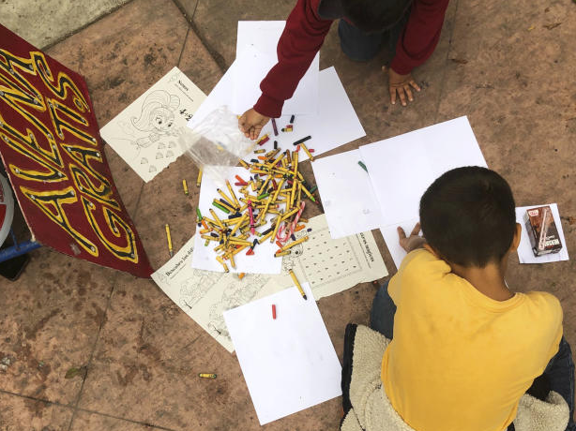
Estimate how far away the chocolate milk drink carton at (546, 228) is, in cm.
228.3
